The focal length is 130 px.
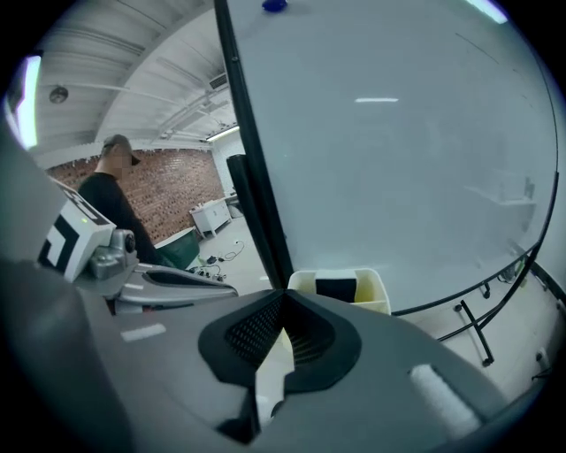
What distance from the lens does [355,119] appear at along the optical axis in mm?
89

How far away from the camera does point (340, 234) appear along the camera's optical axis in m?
0.136

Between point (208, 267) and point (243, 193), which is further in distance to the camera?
point (208, 267)

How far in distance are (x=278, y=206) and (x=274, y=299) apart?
0.087 meters

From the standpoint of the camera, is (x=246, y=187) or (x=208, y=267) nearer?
(x=246, y=187)

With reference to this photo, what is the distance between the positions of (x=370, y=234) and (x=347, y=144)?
9.3 cm

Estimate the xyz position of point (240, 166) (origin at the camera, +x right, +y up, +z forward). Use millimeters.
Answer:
(-41, 56, 119)

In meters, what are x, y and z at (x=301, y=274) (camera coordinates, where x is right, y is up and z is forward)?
(0.021, -0.061, 0.157)

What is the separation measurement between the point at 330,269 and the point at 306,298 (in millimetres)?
86

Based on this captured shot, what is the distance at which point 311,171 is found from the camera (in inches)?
4.62

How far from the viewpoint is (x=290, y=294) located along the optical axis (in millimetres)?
94

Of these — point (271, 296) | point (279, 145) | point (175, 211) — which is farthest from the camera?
point (175, 211)

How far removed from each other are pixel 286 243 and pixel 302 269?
0.140 feet

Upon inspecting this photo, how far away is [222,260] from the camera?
7.379 ft

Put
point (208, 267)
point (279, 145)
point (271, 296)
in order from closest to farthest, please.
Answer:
1. point (271, 296)
2. point (279, 145)
3. point (208, 267)

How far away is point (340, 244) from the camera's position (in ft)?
0.461

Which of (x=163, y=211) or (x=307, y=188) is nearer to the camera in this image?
(x=307, y=188)

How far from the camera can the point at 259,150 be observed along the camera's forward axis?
0.384 feet

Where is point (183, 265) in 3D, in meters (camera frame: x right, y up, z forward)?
(-1.900, -0.780, 2.129)

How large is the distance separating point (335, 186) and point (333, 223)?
1.49 inches

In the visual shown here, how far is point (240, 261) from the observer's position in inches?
83.93

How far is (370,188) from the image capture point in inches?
4.39

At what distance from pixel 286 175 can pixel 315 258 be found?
0.326ft
